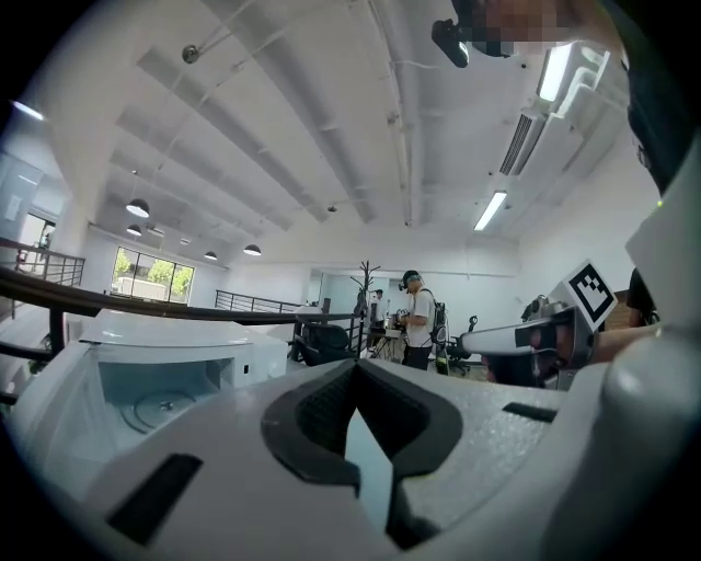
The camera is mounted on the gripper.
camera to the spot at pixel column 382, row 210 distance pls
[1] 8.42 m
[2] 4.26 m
[2] 4.26 m
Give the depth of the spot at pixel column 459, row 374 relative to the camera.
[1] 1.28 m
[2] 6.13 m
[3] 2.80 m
[3] 2.80 m
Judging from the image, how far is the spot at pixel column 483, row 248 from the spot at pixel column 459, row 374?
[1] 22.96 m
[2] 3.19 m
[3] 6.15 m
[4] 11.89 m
[2] 3.19 m
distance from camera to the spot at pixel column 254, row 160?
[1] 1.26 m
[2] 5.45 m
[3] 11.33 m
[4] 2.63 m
[4] 2.63 m
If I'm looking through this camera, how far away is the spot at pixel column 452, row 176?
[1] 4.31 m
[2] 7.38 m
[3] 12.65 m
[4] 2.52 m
[4] 2.52 m
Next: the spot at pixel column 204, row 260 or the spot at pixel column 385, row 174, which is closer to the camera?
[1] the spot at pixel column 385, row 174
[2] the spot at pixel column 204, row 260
[1] the spot at pixel column 385, row 174
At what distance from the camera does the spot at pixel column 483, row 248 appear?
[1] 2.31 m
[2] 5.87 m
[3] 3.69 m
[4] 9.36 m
[3] 3.69 m
